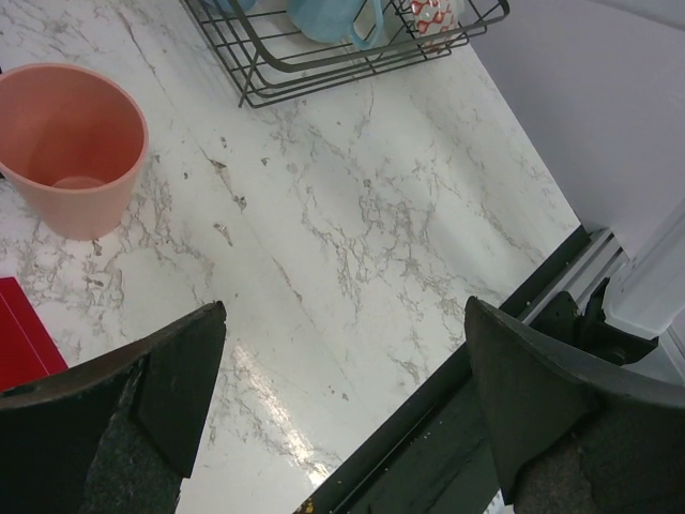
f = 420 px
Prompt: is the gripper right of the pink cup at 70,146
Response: yes

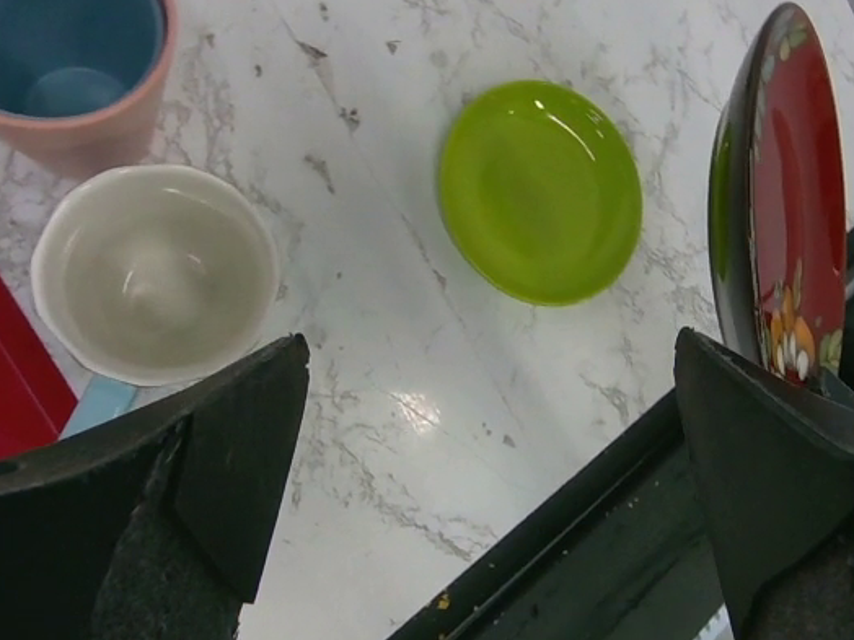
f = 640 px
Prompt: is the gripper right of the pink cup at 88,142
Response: yes

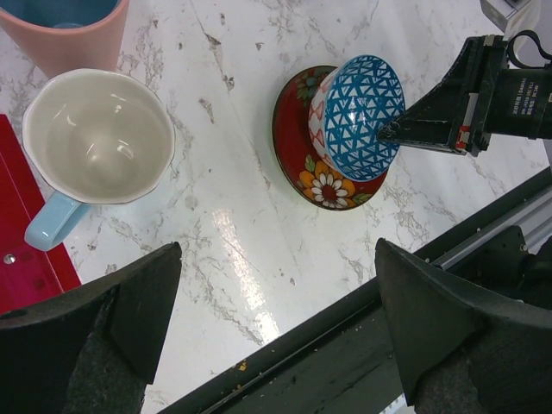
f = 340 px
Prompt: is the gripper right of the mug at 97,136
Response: yes

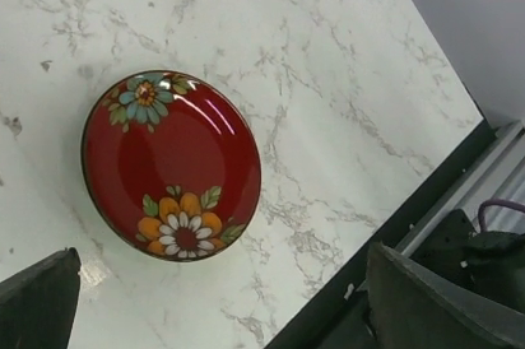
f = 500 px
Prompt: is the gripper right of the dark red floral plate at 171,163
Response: yes

